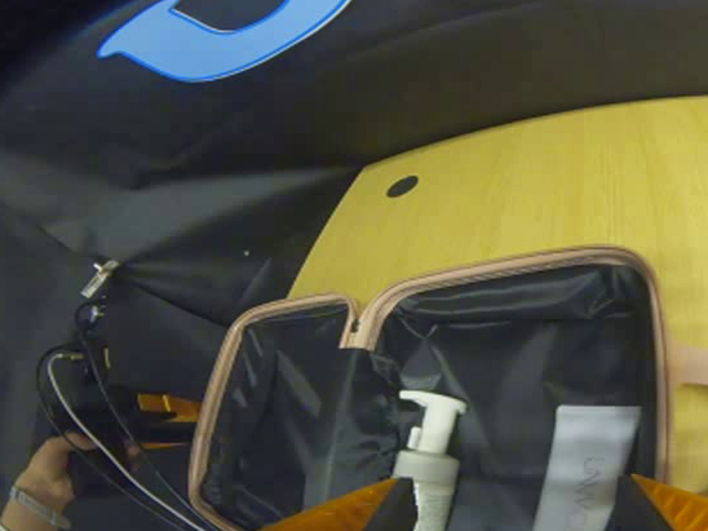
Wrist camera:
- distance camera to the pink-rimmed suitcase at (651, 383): 15.3 cm.
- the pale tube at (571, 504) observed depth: 16.2 cm.
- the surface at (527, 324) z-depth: 28.3 cm.
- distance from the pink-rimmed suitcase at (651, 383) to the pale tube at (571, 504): 10.0 cm.
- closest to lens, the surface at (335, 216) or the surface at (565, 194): The surface at (565, 194).
